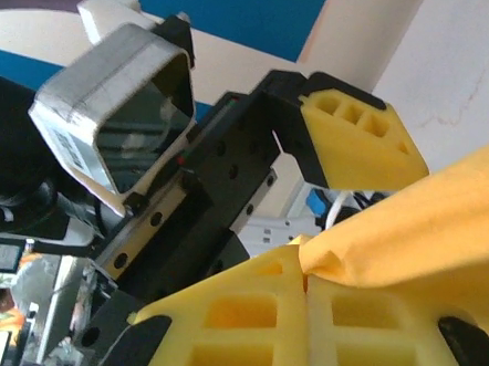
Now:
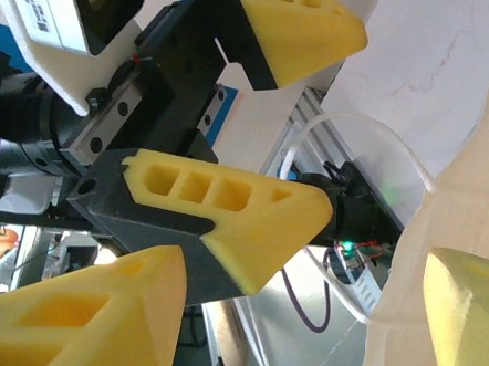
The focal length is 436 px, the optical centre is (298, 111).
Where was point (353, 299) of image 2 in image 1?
hidden
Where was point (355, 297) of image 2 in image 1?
hidden
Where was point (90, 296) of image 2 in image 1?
on the gripper
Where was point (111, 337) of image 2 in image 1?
on the gripper
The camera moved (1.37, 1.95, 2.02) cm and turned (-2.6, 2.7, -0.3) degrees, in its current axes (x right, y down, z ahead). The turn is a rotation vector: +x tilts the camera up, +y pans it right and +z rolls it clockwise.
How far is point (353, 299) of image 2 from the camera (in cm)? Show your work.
In image 1: hidden, so can't triangulate
Estimated depth ≈ 60.5 cm
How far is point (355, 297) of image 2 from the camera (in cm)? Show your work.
In image 1: hidden, so can't triangulate
Estimated depth ≈ 60.2 cm
